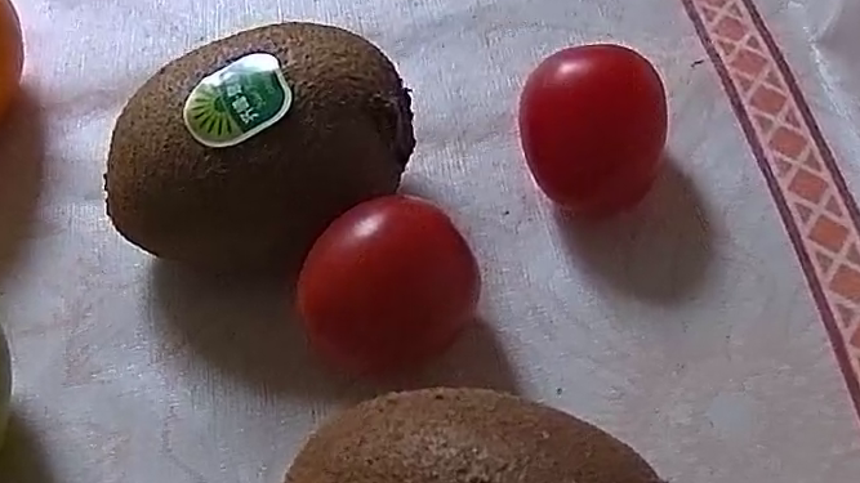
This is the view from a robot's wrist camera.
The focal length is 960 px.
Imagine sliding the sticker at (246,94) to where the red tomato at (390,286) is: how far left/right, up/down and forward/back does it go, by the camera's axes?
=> 2.8 cm right / 3.6 cm down / 0.6 cm back
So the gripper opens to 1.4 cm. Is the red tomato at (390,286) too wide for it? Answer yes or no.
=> yes
